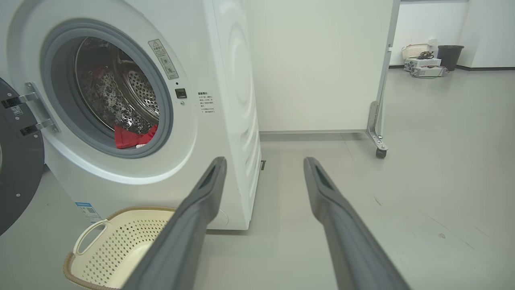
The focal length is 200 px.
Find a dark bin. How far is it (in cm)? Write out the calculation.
Position in the image: (450, 56)
Edge pixels: (438, 50), (458, 59)
Apparent size = sqrt((458 - 438)^2 + (59 - 50)^2) = 22 px
True size ≈ 22.8 cm
Depth = focal length * true size / apparent size = 200 * 22.8 / 22 = 207.3 cm
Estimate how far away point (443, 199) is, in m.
0.67
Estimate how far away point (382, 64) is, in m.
0.85
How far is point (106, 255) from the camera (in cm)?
52.3
